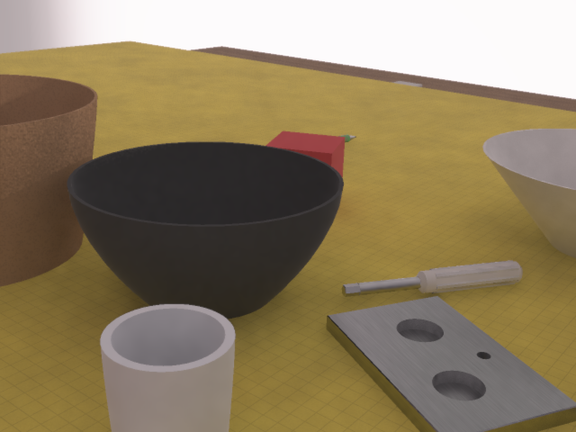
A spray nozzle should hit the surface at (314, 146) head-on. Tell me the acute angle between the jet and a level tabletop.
90 degrees
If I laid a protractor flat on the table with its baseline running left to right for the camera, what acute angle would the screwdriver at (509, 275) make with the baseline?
17 degrees
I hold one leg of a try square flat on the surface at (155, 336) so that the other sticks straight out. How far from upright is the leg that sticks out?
88 degrees
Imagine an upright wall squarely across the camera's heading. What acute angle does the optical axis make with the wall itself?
69 degrees
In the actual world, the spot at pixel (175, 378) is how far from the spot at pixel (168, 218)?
24 centimetres
